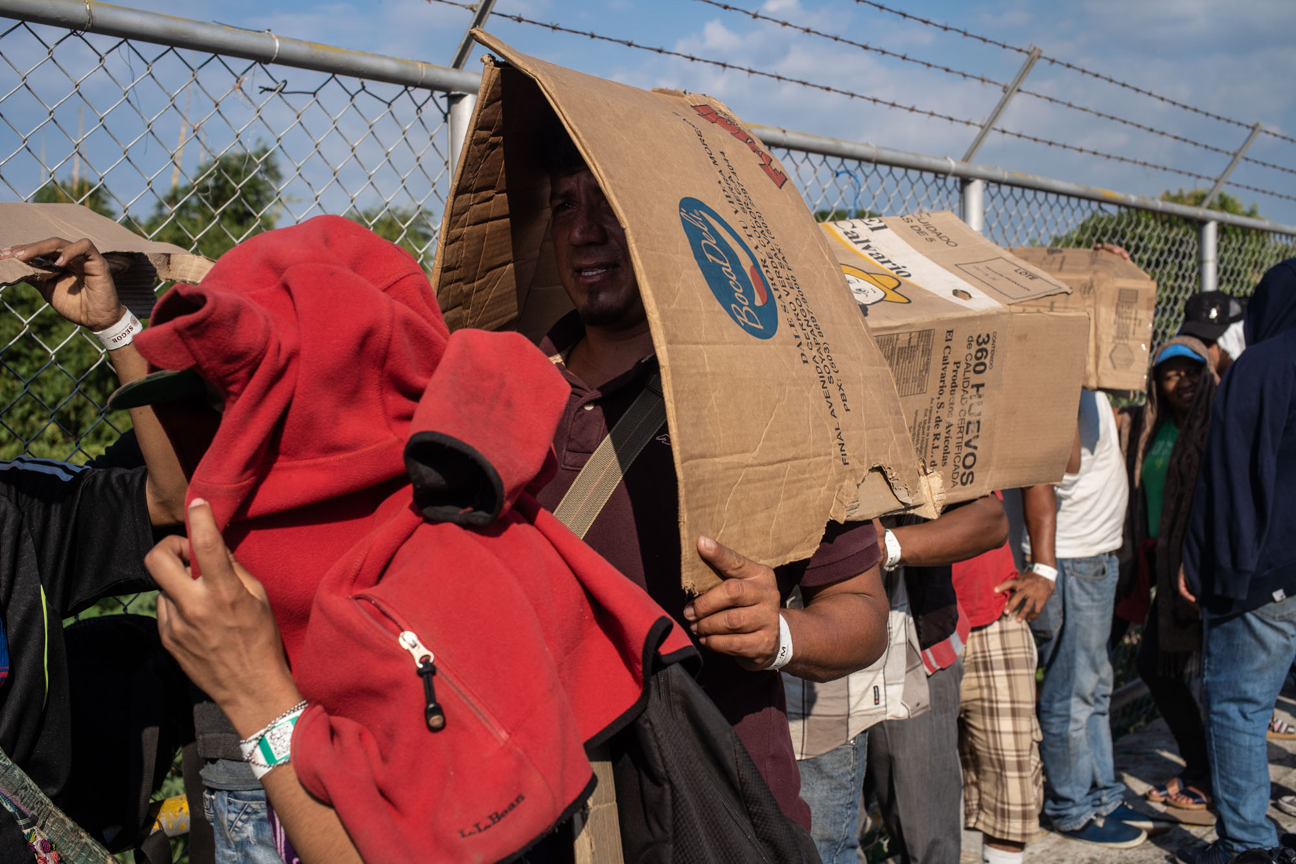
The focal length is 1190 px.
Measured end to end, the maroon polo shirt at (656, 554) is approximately 72 cm.
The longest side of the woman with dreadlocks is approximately 134 cm.
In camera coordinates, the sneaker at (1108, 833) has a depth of 319 cm.
